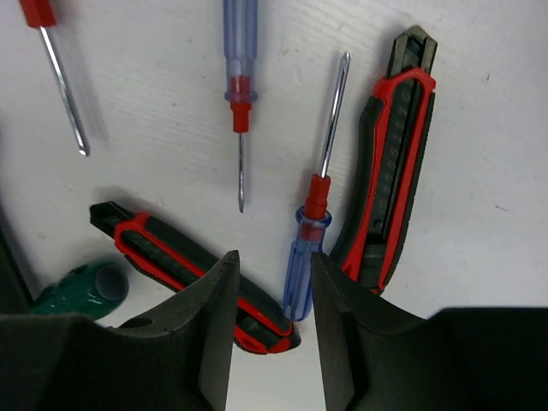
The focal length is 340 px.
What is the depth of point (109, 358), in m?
0.042
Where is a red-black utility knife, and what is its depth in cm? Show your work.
Pixel: (394, 171)
Endpoints: (358, 152), (420, 166)
Size in pixels = √((420 - 358)² + (166 - 152)²) = 64 px
Physical size ≈ 3.2 cm
Distance = focal length × physical size / size in pixels = 340 × 3.2 / 64 = 17.0 cm
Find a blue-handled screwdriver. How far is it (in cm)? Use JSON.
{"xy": [301, 265], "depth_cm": 20.1}
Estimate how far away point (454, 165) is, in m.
0.188
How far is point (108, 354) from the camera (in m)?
0.042
